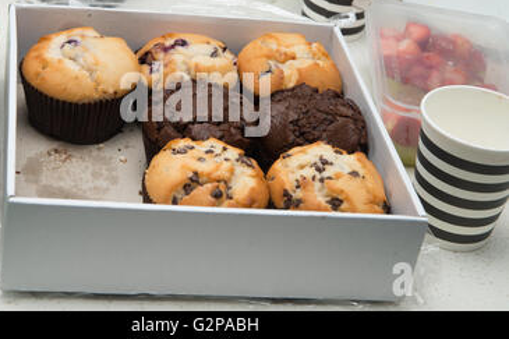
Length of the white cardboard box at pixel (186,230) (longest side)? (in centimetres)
28.2 cm
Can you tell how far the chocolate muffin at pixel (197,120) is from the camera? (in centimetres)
94.4 cm
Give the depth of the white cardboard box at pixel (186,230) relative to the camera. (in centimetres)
82.4 cm
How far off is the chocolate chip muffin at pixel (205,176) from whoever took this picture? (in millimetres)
879 mm
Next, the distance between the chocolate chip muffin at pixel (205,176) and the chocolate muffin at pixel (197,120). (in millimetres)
76 mm
